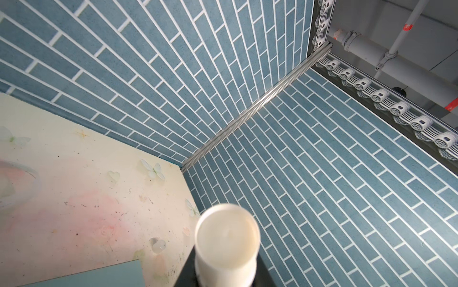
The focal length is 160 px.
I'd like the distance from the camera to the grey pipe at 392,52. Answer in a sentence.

The scene depth at the grey pipe at 392,52 is 162.8 cm.

